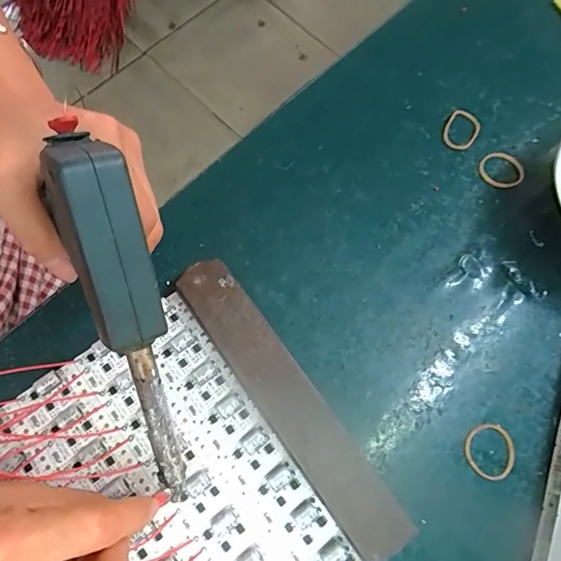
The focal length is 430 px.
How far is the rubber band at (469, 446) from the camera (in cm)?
26.3
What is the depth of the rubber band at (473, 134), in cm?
32.0
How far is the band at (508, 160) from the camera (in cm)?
31.3
